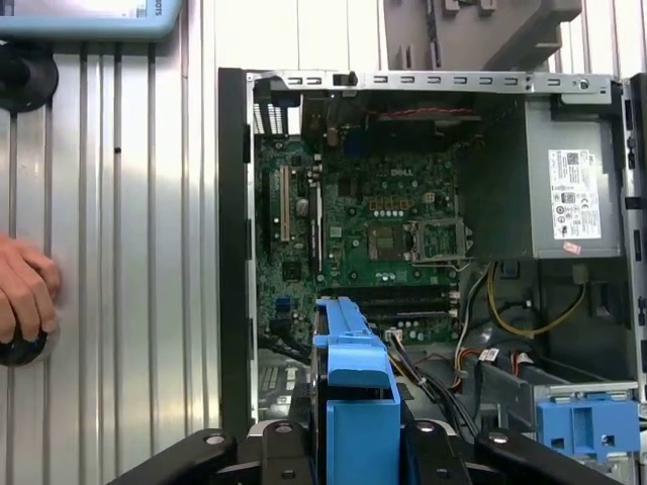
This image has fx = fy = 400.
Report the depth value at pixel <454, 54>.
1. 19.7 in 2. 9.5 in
1
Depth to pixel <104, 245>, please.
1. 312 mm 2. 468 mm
2
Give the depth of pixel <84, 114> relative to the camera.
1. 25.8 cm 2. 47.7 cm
2
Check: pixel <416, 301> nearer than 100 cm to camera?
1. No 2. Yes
2
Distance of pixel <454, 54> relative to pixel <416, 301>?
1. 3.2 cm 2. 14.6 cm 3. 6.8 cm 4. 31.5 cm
4
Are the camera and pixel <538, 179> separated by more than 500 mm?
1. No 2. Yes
1
